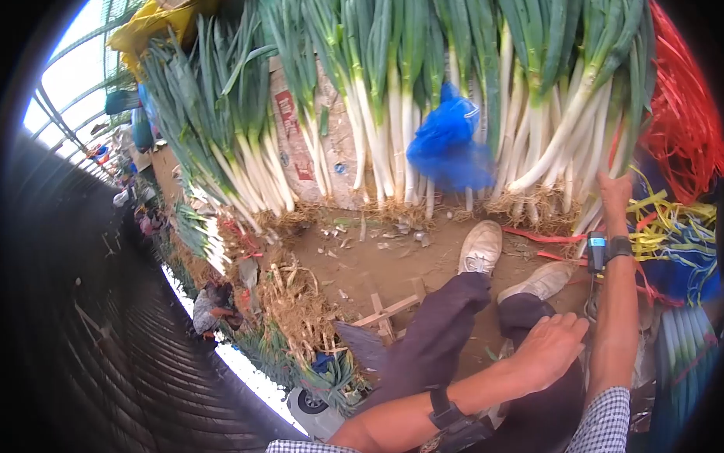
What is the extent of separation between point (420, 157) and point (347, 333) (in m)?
0.604

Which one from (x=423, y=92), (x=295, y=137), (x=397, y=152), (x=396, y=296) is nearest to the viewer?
(x=423, y=92)

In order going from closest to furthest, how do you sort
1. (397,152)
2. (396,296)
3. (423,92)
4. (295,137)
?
(423,92)
(397,152)
(295,137)
(396,296)

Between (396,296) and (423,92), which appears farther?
(396,296)

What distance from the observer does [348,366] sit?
1360 millimetres

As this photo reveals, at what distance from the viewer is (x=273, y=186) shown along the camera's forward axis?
0.843 m

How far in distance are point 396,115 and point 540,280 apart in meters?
0.559

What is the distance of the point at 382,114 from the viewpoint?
0.486 m

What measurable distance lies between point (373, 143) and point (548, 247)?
20.21 inches

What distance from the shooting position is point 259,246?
1.446 metres

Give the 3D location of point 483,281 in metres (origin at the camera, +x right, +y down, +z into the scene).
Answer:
(0.298, 0.134, 0.526)

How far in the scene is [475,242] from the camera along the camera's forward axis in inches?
22.66

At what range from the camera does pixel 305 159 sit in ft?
2.559

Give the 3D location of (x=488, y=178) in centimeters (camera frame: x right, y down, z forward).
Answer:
(27.7, -10.7, 47.0)

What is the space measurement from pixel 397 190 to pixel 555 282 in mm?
509

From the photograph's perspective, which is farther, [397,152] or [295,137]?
[295,137]

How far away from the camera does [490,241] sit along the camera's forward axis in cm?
54.4

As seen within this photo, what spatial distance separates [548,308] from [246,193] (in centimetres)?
102.0

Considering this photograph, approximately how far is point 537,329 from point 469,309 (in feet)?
0.621

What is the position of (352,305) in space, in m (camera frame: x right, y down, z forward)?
(-0.049, 0.392, 1.143)

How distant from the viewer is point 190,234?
1.732m

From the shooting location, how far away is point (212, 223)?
1554 mm

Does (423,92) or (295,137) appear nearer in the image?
(423,92)
